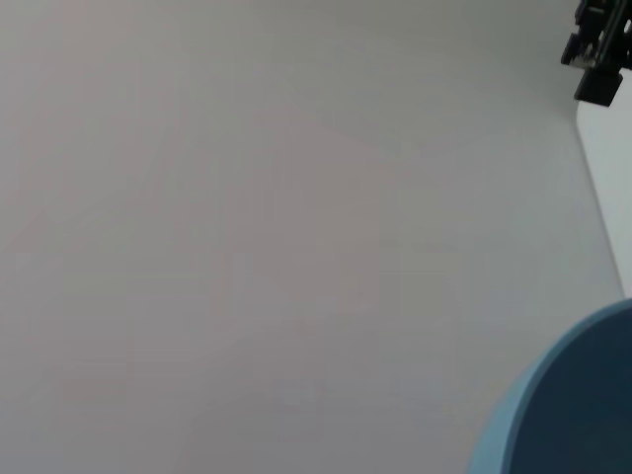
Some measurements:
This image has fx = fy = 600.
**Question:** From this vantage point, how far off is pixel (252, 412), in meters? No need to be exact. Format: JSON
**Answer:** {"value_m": 0.42}

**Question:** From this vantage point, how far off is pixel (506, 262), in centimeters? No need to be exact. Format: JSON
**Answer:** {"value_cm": 54}

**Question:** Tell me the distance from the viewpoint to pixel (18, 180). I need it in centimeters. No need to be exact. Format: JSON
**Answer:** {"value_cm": 47}

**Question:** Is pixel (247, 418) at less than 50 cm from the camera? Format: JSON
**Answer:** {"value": true}

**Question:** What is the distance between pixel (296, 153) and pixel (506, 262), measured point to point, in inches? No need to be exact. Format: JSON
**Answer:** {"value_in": 8}

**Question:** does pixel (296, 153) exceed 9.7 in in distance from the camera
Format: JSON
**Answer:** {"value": true}

